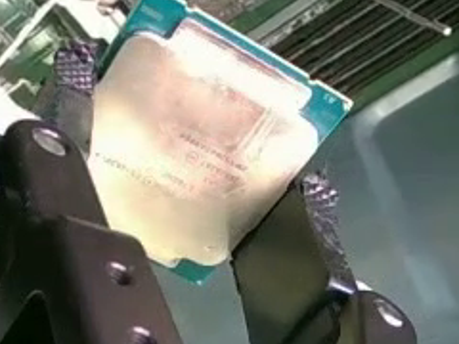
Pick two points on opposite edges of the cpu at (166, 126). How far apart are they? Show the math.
Physical size: about 4.2 cm
Edge pixels: (96, 82), (277, 196)
Apparent size = sqrt((277 - 96)^2 + (196 - 82)^2) = 214 px
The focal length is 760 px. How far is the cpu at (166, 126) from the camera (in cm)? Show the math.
Depth = focal length * physical size / apparent size = 760 * 4.2 / 214 = 14.9 cm
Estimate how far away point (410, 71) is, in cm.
31.1
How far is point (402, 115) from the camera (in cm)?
30.9
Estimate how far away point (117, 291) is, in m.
0.08
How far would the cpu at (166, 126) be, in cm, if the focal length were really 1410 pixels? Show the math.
Depth = focal length * physical size / apparent size = 1410 * 4.2 / 214 = 27.7 cm
